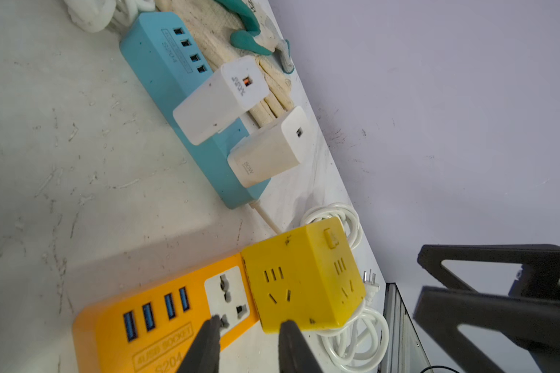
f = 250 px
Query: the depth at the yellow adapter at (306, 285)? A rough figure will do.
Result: I'd say 0.15 m.
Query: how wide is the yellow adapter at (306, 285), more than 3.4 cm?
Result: yes
